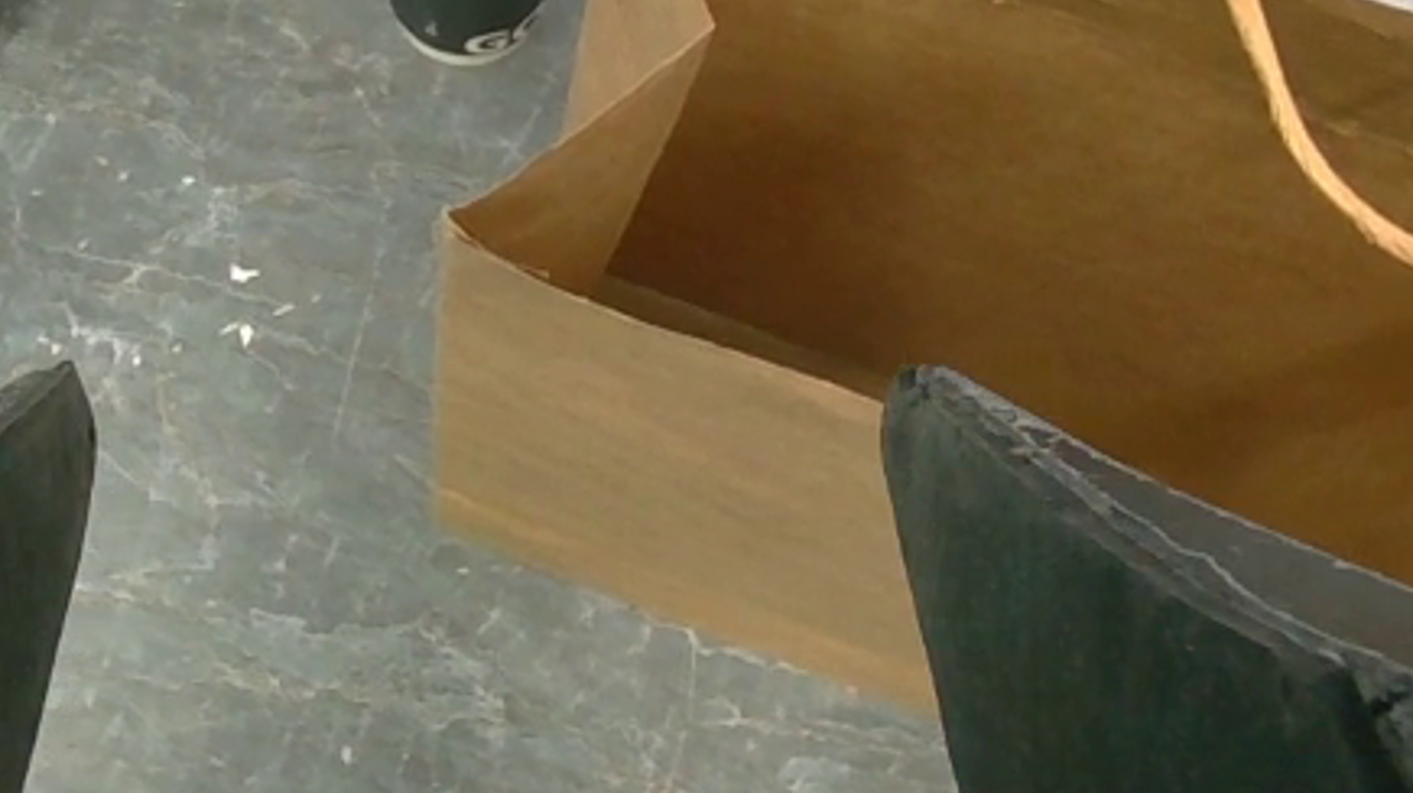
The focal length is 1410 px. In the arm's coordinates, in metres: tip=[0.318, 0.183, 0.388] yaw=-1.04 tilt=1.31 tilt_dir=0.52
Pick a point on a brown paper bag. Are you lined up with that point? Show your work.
Brown paper bag: pixel (1080, 170)
Where the gripper would land, going straight down: (441, 722)
Error right in the image ≈ 0.158 m
Error up in the image ≈ 0.116 m
Image right, in the arm's axes = (cos(yaw), sin(yaw)) = (cos(-1.04), sin(-1.04)) = (0.506, -0.862)
Image up, in the arm's axes = (-sin(yaw), cos(yaw)) = (0.862, 0.506)
Move = error right × image right + error up × image up = 0.158 × (0.506, -0.862) + 0.116 × (0.862, 0.506) = (0.180, -0.078) m
Target = tip + move = (0.318, 0.183) + (0.180, -0.078) = (0.498, 0.105) m
Distance to move = √(0.180² + (-0.078)²) = 0.196 m
Lined up (within 0.02 m)? 0.196 ≥ 0.02, so no
